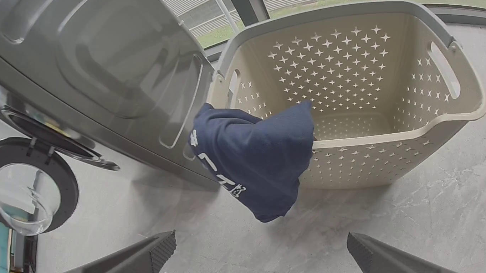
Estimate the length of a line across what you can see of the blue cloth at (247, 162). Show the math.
True size ≈ 14.1 cm
Endpoints: (203, 163), (309, 161)
Size in the image = √((309 - 203)² + (163 - 161)²) = 106 px
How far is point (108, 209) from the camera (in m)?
0.82
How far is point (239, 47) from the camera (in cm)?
34.9
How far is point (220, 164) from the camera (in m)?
0.24
